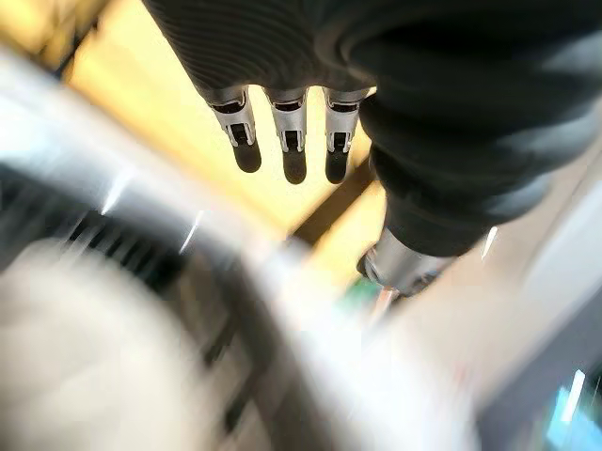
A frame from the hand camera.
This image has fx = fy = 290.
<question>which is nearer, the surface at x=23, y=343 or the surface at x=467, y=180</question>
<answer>surface at x=467, y=180</answer>
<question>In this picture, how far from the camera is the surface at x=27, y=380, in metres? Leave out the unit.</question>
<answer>0.172</answer>
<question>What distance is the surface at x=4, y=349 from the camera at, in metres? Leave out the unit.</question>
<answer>0.175</answer>
